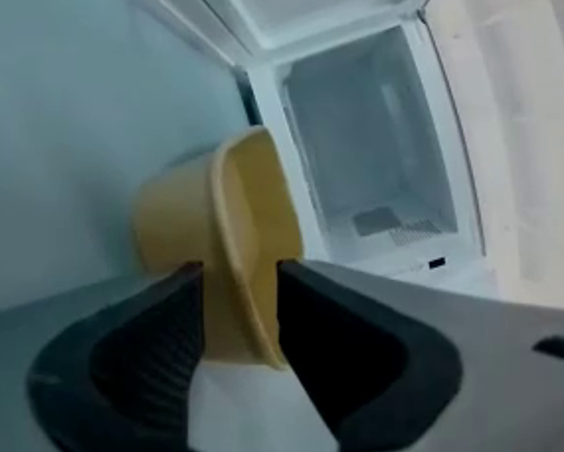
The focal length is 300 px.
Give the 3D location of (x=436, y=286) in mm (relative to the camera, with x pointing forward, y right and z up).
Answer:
(397, 200, -87)

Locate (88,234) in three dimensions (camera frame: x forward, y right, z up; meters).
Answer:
(0.104, -0.073, -0.008)

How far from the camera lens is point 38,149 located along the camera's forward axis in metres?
0.081

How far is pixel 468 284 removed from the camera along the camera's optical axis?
0.384 metres

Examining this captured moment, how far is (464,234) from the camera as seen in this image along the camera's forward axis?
38.8cm

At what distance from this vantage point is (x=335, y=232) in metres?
0.533

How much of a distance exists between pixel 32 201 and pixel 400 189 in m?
0.622

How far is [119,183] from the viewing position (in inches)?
4.88

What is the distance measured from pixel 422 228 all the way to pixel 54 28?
472 mm

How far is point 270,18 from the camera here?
23.6cm

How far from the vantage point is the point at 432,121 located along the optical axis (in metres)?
0.346

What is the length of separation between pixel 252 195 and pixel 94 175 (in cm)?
17.3

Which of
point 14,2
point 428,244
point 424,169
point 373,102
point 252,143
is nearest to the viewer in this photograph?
point 14,2

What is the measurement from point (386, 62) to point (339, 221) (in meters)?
0.298

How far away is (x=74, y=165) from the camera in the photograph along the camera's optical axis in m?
0.097

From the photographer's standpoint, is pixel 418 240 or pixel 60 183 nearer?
pixel 60 183

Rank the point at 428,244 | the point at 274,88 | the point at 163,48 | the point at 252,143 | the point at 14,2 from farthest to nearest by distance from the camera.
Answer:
1. the point at 428,244
2. the point at 274,88
3. the point at 252,143
4. the point at 163,48
5. the point at 14,2

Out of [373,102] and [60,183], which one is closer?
[60,183]

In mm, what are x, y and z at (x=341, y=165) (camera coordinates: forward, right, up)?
(615, 125, 120)

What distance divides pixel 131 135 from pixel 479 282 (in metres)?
0.431

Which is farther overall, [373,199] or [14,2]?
[373,199]

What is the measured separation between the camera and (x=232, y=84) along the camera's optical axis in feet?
1.105

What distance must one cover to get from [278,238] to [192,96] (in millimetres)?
147
